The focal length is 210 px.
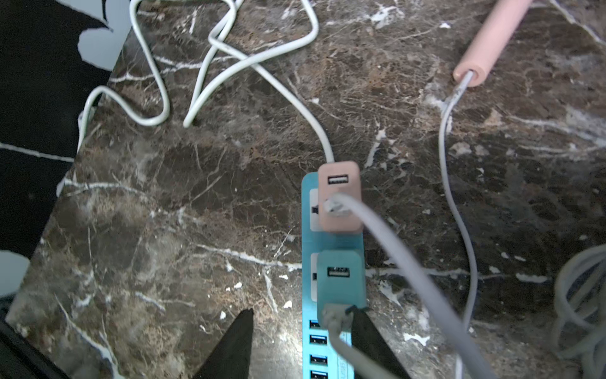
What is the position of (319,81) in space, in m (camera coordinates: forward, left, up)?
(0.235, -0.021, 0.117)

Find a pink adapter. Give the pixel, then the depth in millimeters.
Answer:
(340,222), 125 millimeters

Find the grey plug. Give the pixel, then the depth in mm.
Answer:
(335, 315), 113 mm

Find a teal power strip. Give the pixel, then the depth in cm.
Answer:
(317, 354), 15.5 cm

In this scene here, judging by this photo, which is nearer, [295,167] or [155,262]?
[295,167]

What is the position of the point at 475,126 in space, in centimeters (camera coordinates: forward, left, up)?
(18.5, -15.3, 5.6)

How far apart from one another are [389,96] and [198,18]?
0.297 metres

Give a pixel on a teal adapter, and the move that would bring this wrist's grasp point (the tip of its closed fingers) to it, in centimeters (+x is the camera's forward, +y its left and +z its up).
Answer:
(340, 279), offset (2.3, -2.2, 0.7)

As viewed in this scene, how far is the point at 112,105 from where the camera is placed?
321 mm

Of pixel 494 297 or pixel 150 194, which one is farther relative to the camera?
pixel 150 194

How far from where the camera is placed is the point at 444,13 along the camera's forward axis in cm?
21.3

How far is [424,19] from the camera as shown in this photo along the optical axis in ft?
0.714

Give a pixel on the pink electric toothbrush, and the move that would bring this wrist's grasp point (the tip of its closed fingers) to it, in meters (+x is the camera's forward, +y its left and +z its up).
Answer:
(488, 39), offset (0.083, -0.158, 0.172)

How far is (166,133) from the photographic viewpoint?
0.280 meters

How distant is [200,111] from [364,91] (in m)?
0.202

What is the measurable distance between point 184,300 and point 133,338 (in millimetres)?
71

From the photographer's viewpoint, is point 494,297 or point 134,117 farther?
point 134,117

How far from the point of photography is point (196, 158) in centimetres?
25.9

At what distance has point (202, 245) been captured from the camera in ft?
0.763

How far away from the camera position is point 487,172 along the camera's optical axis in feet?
0.576

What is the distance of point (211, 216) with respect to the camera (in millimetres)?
237

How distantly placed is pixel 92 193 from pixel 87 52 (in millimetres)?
234
